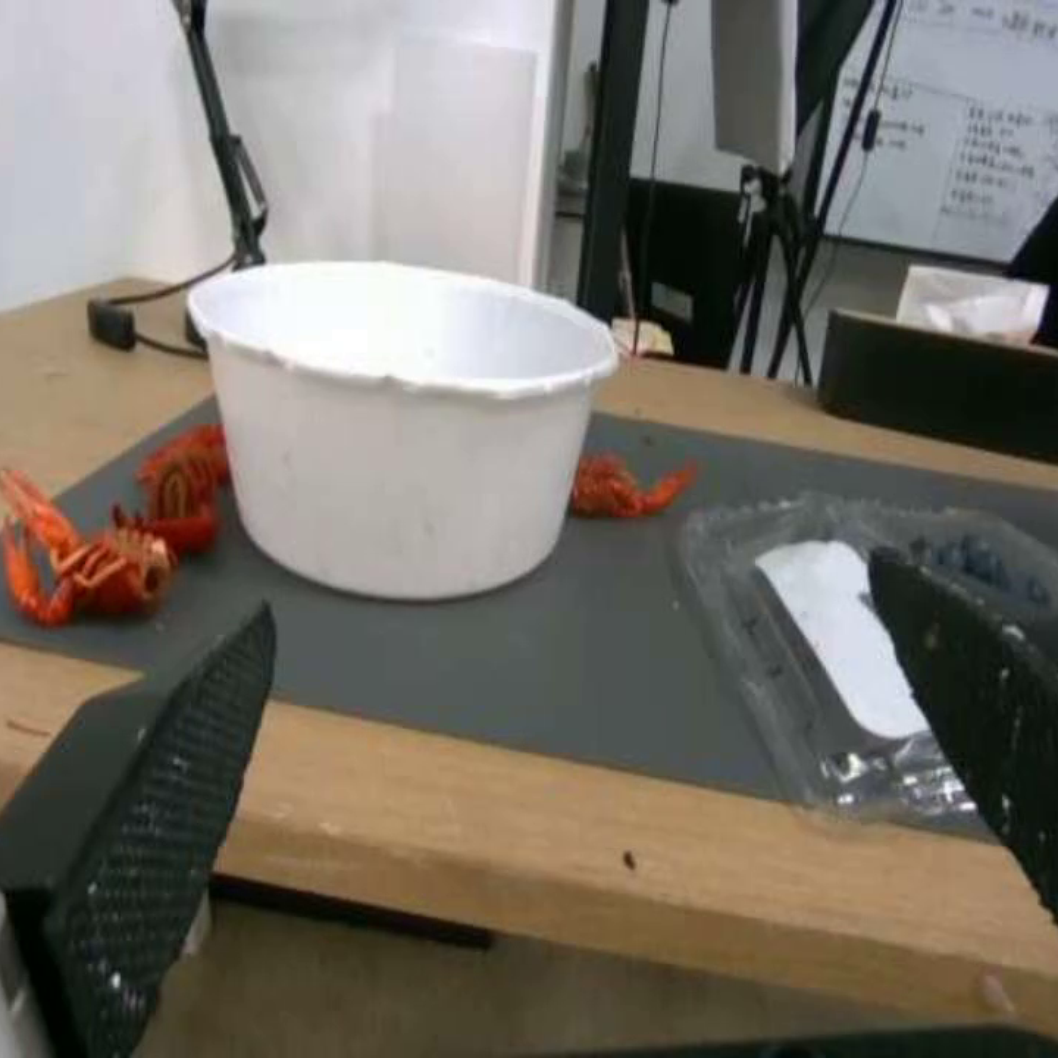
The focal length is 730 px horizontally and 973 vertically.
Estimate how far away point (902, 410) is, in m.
0.712
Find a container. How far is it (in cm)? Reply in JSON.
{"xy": [407, 406], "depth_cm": 30.3}
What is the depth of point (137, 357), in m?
0.620
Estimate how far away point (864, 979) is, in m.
0.229
